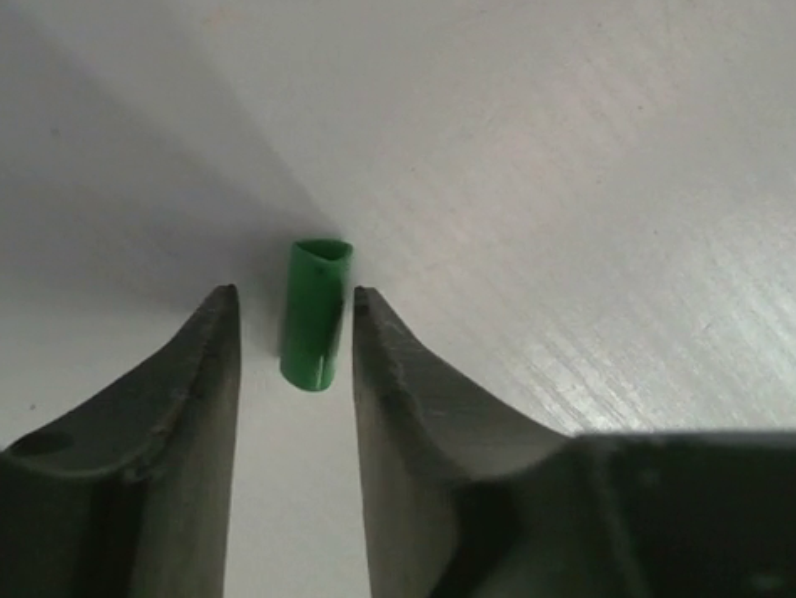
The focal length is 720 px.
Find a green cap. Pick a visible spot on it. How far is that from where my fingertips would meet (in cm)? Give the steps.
Where the fingertips would meet: at (296, 300), depth ≈ 14.9 cm
Green cap: at (318, 279), depth ≈ 14.7 cm
Forward = object depth − fingertip depth = 14.7 − 14.9 = -0.2 cm
Right of the fingertips ≈ 0.4 cm
Down from the fingertips ≈ -0.4 cm
Total distance = √(forward² + right² + down²) = √((-0.2)² + 0.4² + (-0.4)²) = 0.6 cm
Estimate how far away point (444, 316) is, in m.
0.160
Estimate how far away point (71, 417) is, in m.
0.082
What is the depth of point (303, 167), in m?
0.145
